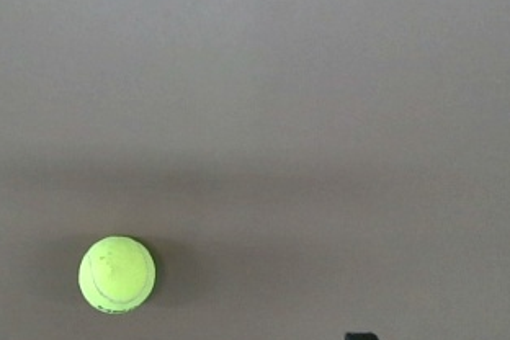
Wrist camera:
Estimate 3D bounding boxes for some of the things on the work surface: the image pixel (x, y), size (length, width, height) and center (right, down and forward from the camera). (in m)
yellow tennis ball: [116, 275], [0.059, 0.058, 0.056], [-0.119, 0.087, 0.560] m

